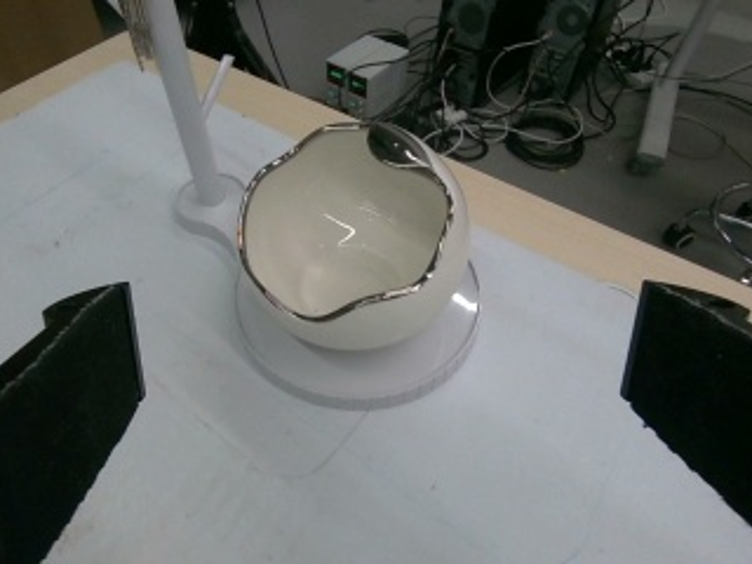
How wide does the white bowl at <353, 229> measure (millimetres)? about 119mm
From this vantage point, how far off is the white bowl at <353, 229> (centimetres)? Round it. about 35cm
